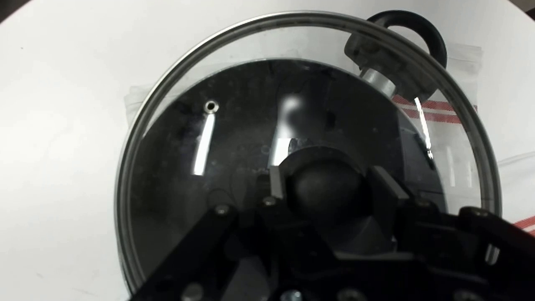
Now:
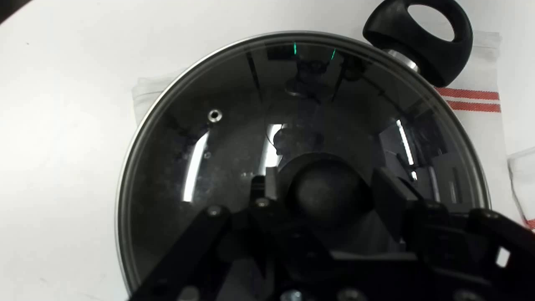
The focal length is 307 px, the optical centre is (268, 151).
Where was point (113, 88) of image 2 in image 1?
[107, 93]
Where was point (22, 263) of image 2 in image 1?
[20, 259]
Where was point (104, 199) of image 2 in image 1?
[98, 200]
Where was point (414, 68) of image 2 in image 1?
[390, 90]
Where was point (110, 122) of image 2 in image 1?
[104, 126]
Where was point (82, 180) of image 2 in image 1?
[76, 182]
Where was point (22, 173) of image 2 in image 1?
[19, 174]
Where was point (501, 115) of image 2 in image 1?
hidden
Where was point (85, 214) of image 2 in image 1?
[80, 214]
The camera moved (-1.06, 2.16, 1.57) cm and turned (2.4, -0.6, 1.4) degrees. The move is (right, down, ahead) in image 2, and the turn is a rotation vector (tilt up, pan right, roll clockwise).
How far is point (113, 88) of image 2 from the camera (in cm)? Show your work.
Match in image 1: (107, 93)
Lens distortion: small
With the camera's turn undone = (107, 93) rotated by (-2.4, 0.6, -1.4) degrees = (111, 110)
Parallax in y = 110 - 88 = 22 px
Pixels from centre = 110 - 151 = -41 px
Depth = (focal length × move down - pixels from centre × move ahead) / parallax = (307 × 2.16 - (-41) × 1.57) / 22 = (663.12 - (-64.37)) / 22 = 727.49 / 22 = 33.1 cm
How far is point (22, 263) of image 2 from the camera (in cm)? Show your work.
Match in image 1: (20, 259)
Lens distortion: small
With the camera's turn undone = (20, 259) rotated by (-2.4, 0.6, -1.4) degrees = (24, 279)
Parallax in y = 279 - 263 = 16 px
Pixels from centre = 279 - 151 = 128 px
Depth = (focal length × move down - pixels from centre × move ahead) / parallax = (307 × 2.16 - 128 × 1.57) / 16 = (663.12 - 200.96) / 16 = 462.16 / 16 = 28.9 cm
